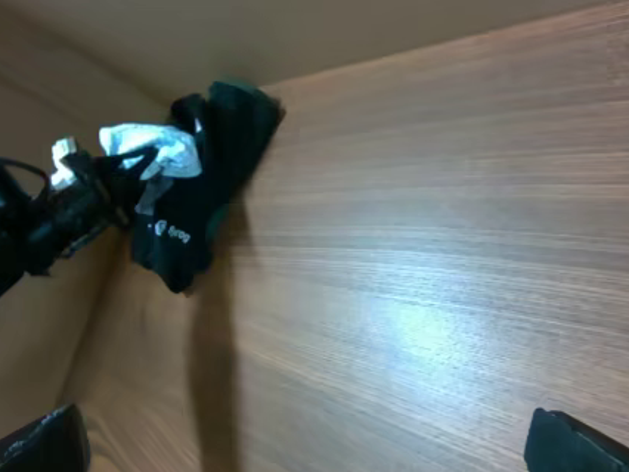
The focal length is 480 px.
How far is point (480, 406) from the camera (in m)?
0.355
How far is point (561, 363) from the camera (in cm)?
32.8
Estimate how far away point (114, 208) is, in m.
0.567
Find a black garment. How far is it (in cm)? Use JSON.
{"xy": [229, 121], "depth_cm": 64.9}
